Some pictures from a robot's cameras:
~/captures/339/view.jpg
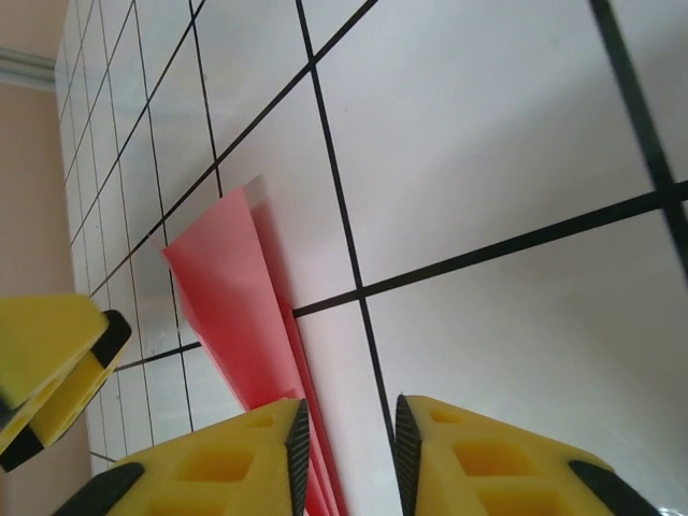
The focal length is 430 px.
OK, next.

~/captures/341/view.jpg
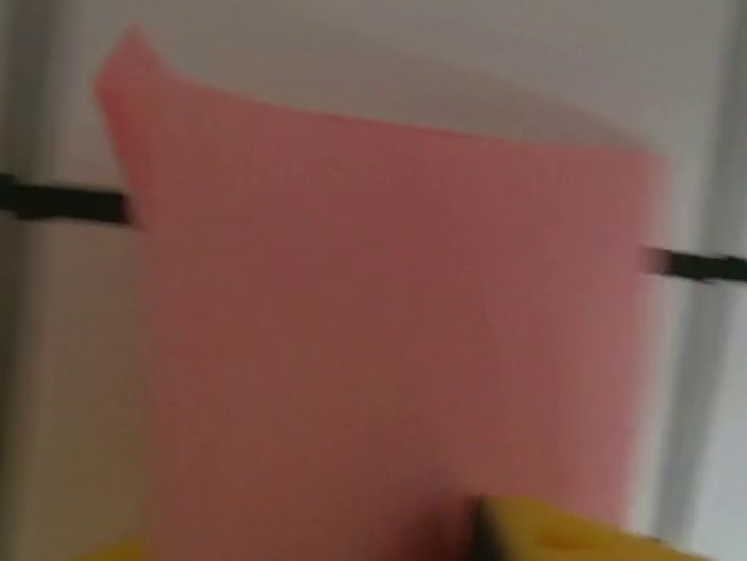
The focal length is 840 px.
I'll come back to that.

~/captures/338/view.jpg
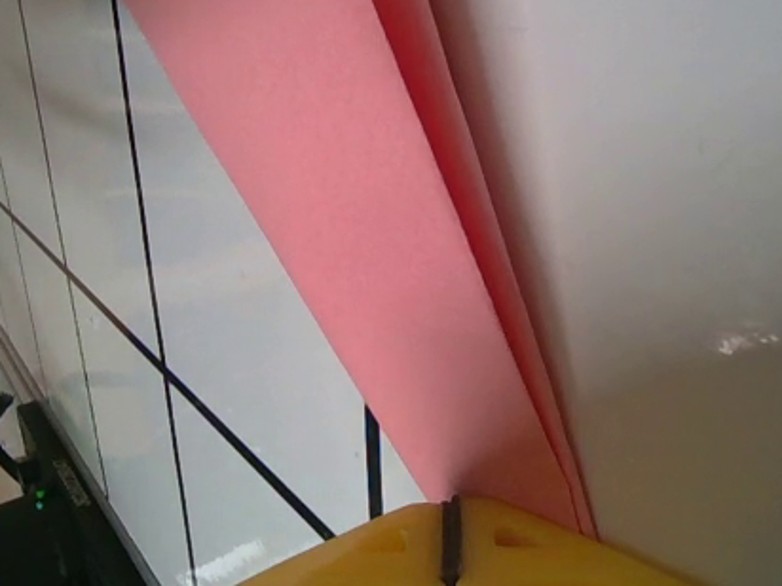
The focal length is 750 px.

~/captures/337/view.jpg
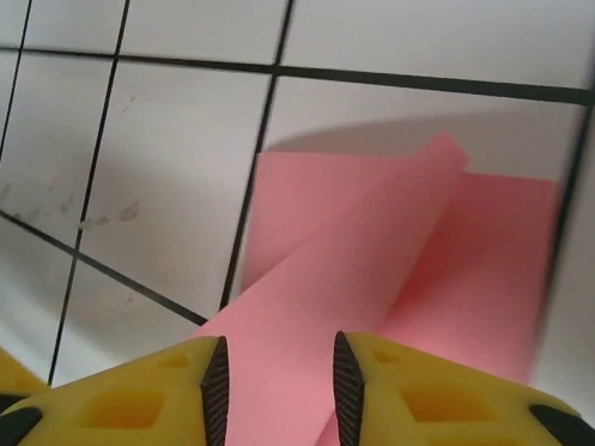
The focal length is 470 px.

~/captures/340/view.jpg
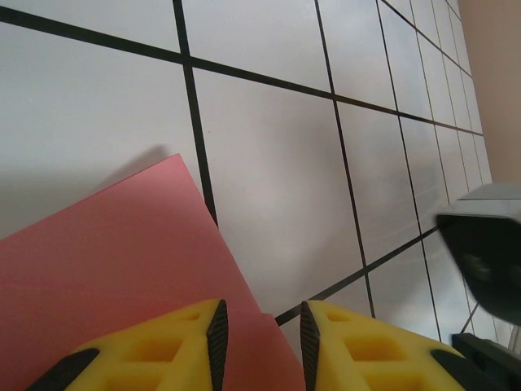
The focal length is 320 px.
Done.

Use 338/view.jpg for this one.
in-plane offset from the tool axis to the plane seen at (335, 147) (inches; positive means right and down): [-0.6, -1.8]
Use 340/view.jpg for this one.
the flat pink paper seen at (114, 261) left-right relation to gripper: left
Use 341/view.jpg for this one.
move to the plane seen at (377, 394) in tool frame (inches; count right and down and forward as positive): [0.0, -0.4, 0.5]
